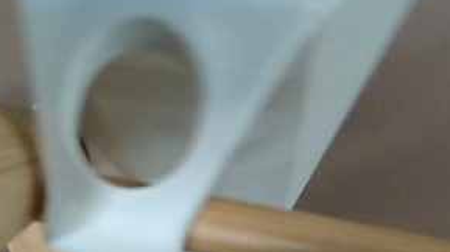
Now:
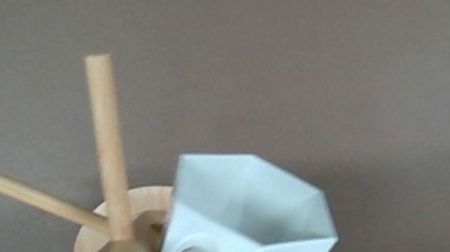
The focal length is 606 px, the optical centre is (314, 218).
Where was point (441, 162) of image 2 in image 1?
out of view
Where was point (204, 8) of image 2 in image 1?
out of view
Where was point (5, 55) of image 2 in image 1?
out of view
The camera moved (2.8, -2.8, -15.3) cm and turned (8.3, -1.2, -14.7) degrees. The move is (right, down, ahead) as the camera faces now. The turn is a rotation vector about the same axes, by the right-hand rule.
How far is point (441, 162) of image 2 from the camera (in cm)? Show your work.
Same point in image 1: out of view, so can't triangulate
Depth ~ 54.8 cm
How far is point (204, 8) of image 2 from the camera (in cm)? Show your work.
Same point in image 1: out of view, so can't triangulate
Depth ~ 49.6 cm
